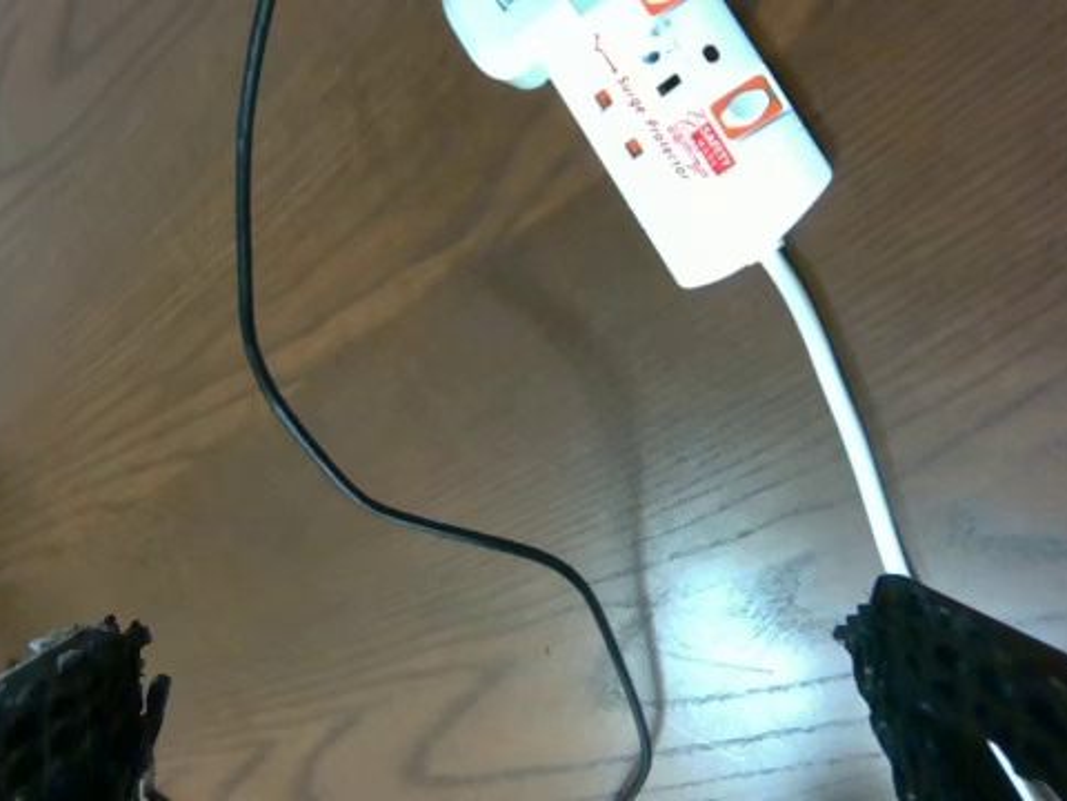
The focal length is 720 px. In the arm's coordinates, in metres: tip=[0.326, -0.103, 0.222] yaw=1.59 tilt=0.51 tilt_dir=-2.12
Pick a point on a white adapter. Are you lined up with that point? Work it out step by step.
White adapter: pixel (652, 65)
Where the gripper would land: (711, 398)
Gap right in the image ≈ -0.025 m
Gap up in the image ≈ 0.129 m
Image right, in the arm's axes = (cos(yaw), sin(yaw)) = (cos(1.59), sin(1.59)) = (-0.019, 1.000)
Image up, in the arm's axes = (-sin(yaw), cos(yaw)) = (-1.000, -0.019)
Move = gap right * image right + gap up * image up = -0.025 * (-0.019, 1.000) + 0.129 * (-1.000, -0.019) = (-0.129, -0.027) m
New position = tip + move = (0.326, -0.103) + (-0.129, -0.027) = (0.197, -0.130) m
Length of the move = sqrt((-0.129)^2 + (-0.027)^2) = 0.132 m
Lined up (within 0.02 m)? 0.132 >= 0.02, so no
